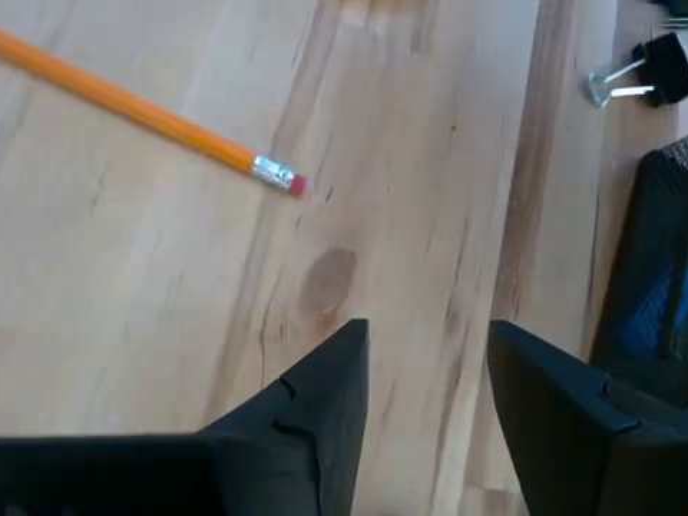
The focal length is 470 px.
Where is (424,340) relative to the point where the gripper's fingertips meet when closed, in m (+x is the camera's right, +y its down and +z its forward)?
(0.009, 0.012, 0.065)

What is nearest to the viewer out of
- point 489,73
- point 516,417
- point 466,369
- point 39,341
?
point 516,417

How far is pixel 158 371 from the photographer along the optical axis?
0.154 metres

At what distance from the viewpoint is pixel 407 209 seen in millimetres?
181

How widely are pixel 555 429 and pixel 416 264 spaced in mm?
110

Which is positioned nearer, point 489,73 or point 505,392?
point 505,392

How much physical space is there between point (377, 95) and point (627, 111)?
5.02 inches

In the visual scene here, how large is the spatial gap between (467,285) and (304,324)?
0.215 ft

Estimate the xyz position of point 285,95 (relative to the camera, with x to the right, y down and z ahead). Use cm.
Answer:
(-2.1, -6.2, 18.0)

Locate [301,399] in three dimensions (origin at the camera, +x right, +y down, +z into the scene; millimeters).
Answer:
(-6, 20, 67)

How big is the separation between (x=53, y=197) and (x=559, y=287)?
189mm

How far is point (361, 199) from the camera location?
17.8 centimetres

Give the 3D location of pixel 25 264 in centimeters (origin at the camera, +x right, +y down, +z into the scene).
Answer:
(-9.7, 0.2, 15.2)

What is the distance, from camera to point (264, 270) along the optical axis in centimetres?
16.6

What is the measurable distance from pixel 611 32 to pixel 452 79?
0.324ft

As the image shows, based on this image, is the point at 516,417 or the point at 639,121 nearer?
the point at 516,417

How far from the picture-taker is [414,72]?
193mm

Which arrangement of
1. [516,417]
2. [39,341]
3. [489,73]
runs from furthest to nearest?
[489,73] > [39,341] > [516,417]

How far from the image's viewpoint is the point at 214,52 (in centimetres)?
17.7

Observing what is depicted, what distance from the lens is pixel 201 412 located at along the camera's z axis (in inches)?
6.07

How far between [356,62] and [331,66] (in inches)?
0.42

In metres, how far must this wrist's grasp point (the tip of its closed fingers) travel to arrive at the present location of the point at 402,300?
0.067

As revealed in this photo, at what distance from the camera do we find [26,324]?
0.491ft

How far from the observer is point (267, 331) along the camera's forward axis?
6.40 inches

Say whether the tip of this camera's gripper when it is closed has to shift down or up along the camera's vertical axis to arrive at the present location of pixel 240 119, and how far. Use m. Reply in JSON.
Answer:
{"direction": "up", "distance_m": 0.069}

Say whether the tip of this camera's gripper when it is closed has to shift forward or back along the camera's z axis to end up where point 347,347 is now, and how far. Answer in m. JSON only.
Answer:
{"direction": "back", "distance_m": 0.021}
